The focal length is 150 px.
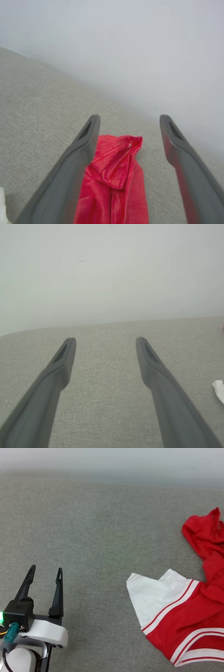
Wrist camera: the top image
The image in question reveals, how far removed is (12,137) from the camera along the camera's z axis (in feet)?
0.873

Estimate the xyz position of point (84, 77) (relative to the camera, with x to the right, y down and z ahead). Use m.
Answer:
(-0.106, -0.135, 0.611)

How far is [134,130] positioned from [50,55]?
53.7 centimetres

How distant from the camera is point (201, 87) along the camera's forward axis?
14.76 inches

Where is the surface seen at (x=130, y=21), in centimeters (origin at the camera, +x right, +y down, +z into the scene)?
(4.9, -24.5, 40.1)

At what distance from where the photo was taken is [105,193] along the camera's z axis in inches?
7.36

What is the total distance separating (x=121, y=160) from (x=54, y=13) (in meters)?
0.570

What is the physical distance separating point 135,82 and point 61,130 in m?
0.289

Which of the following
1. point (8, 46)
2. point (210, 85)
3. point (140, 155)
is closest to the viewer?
point (140, 155)

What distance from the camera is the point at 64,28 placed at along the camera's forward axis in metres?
0.550

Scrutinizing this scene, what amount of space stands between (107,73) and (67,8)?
0.244m

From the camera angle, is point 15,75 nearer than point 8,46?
Yes

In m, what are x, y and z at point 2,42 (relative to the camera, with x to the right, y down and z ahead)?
(-0.593, -0.378, 0.859)

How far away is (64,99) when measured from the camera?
36.7cm

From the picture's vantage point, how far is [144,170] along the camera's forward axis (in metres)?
0.248

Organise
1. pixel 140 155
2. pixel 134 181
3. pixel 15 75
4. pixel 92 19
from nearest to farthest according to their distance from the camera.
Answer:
pixel 134 181 < pixel 140 155 < pixel 15 75 < pixel 92 19

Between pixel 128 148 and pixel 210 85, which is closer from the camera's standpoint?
pixel 128 148

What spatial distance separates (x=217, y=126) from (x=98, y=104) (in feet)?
1.107

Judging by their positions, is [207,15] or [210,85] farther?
[210,85]

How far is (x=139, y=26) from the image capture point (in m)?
0.394

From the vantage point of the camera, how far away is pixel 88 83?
61.4 cm

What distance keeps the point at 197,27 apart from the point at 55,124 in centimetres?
36.9

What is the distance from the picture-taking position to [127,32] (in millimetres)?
421
